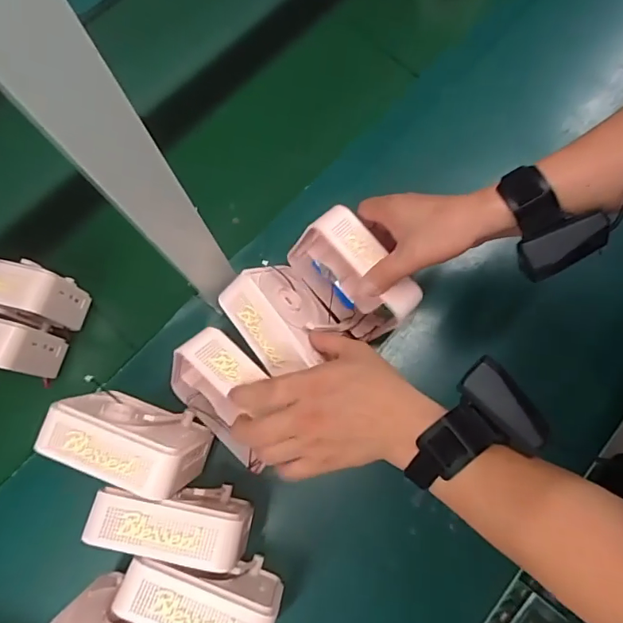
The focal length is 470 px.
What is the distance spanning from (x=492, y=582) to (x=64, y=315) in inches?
19.62

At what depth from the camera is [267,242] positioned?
555mm

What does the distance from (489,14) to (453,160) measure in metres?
0.220

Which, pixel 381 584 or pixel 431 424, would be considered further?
pixel 381 584

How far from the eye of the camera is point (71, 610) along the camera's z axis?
0.402 meters

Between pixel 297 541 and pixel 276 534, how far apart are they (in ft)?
0.074

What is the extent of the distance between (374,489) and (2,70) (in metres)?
0.449

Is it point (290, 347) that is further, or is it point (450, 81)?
point (450, 81)

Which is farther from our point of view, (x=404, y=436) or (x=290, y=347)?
(x=290, y=347)

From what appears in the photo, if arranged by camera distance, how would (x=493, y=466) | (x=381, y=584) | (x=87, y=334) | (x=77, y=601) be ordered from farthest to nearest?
(x=87, y=334) > (x=381, y=584) > (x=77, y=601) > (x=493, y=466)

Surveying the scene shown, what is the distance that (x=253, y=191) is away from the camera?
1.915 ft

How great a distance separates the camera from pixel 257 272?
0.463 meters

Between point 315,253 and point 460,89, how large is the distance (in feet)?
1.008

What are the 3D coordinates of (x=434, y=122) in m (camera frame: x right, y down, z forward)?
(0.159, -0.243, 0.574)

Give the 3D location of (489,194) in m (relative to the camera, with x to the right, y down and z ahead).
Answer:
(0.151, -0.101, 0.381)

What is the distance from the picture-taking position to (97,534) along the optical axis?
40.1cm

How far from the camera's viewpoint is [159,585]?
15.51 inches

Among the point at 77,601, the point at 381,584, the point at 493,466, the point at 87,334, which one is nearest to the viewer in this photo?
the point at 493,466

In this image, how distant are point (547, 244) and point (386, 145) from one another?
29.1 centimetres

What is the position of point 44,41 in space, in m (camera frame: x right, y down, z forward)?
(-0.098, -0.101, 0.174)

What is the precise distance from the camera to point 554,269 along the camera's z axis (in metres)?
0.355

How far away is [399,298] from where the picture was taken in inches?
17.02

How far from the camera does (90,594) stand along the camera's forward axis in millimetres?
425
